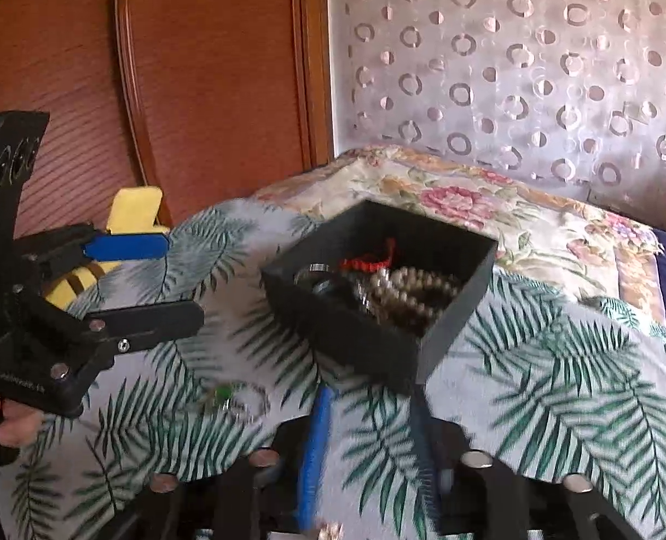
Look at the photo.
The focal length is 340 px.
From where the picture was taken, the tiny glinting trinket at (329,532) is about 13.4 centimeters away.
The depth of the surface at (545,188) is 167.9 centimeters.
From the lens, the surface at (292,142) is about 130.5 centimeters away.
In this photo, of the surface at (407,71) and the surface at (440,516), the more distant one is the surface at (407,71).
